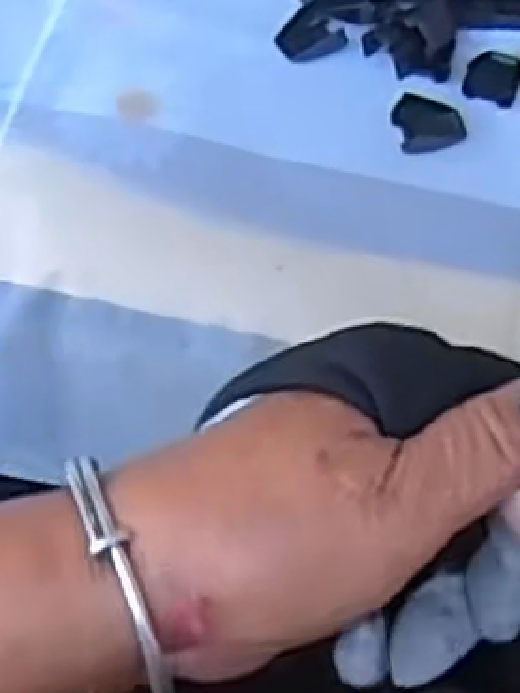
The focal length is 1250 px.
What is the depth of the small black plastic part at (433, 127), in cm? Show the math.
Edge pixels: (391, 123), (464, 123)
Actual size ~ 2.5 cm
Size in the image = 464 - 391 = 73 px
Distance from the camera = focal length * actual size / size in the image = 1250 * 2.5 / 73 = 42.8 cm
